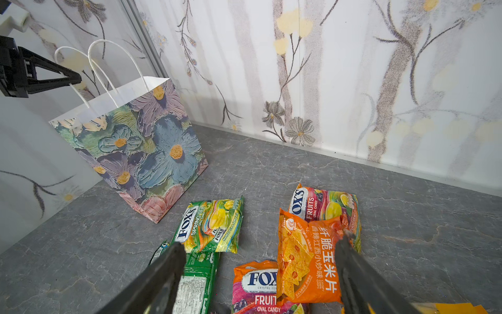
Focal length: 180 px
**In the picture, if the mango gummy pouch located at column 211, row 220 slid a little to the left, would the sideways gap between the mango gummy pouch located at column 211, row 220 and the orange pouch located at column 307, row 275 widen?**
yes

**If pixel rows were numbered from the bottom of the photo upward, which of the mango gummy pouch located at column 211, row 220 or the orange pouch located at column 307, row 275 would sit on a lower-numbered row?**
the orange pouch

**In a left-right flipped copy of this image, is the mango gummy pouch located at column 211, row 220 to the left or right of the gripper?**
right

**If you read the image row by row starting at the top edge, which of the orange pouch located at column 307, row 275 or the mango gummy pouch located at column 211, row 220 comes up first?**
the mango gummy pouch

